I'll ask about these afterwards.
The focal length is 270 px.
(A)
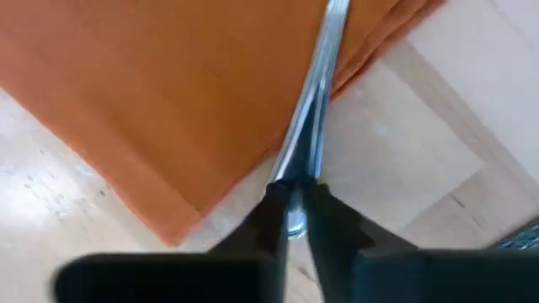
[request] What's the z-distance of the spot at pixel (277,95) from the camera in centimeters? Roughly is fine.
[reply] approximately 10 centimetres
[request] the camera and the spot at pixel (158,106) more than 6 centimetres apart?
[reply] yes
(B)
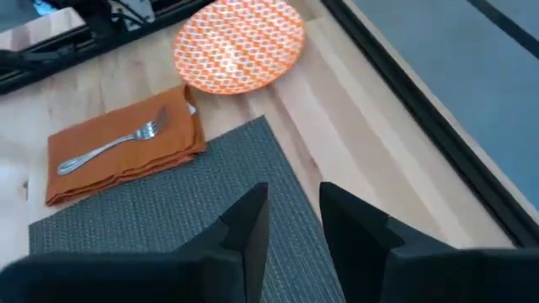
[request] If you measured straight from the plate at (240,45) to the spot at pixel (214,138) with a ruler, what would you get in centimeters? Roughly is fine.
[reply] approximately 17 centimetres
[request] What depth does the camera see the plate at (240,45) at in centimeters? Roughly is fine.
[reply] approximately 45 centimetres
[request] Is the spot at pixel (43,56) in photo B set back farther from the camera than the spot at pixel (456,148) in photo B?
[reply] yes
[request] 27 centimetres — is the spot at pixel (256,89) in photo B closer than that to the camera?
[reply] no
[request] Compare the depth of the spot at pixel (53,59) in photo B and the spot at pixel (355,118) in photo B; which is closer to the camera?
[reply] the spot at pixel (355,118) in photo B
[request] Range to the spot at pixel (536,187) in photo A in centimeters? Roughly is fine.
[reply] approximately 9 centimetres
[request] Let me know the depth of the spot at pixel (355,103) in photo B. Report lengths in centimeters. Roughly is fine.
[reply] approximately 38 centimetres
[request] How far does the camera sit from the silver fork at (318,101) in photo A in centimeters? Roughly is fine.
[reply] approximately 9 centimetres
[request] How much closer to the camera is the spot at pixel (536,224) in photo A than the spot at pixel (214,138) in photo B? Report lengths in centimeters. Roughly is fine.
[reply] 29 centimetres
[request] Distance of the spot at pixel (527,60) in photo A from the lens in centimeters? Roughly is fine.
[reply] approximately 9 centimetres
